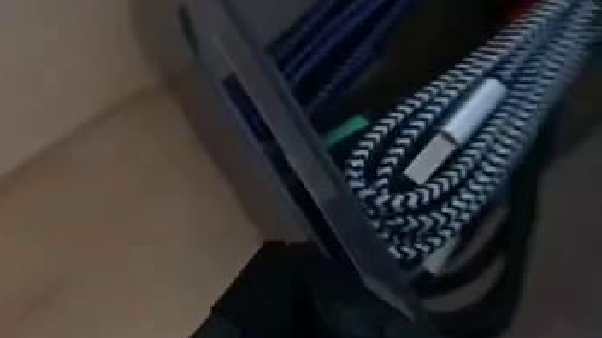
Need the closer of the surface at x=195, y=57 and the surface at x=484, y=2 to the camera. The surface at x=195, y=57, it seems.
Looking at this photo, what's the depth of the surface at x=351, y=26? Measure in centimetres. It's 15.7 cm away.
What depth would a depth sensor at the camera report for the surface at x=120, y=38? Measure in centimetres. Depth: 14.9 cm.
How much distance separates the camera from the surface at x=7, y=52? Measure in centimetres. It's about 13.8 cm away.
